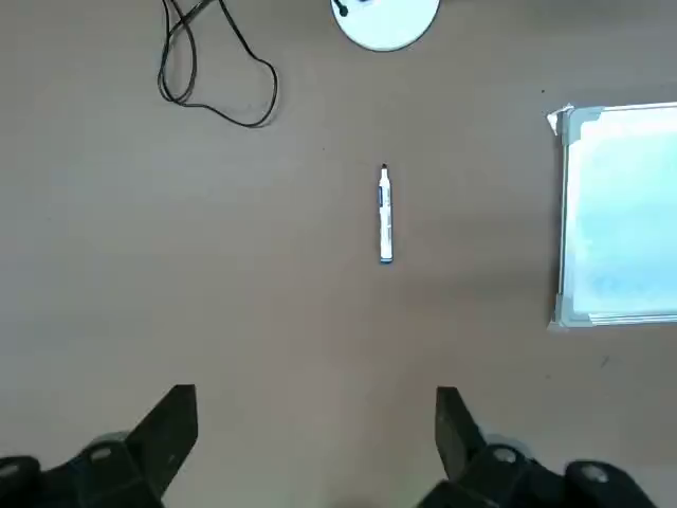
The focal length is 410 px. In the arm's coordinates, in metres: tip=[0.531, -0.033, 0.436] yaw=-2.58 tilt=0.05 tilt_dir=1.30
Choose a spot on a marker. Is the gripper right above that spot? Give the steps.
Marker: pixel (384, 184)
Where the gripper would land: (351, 246)
Error right in the picture ≈ 0.046 m
Error up in the picture ≈ 0.086 m
Picture right, in the arm's axes = (cos(yaw), sin(yaw)) = (cos(-2.58), sin(-2.58)) = (-0.846, -0.533)
Picture up, in the arm's axes = (-sin(yaw), cos(yaw)) = (0.533, -0.846)
Move = error right * picture right + error up * picture up = 0.046 * (-0.846, -0.533) + 0.086 * (0.533, -0.846) = (0.007, -0.097) m
New position = tip + move = (0.531, -0.033) + (0.007, -0.097) = (0.538, -0.130) m
Length of the move = sqrt(0.007^2 + (-0.097)^2) = 0.097 m
Lined up (within 0.02 m)? 0.097 >= 0.02, so no
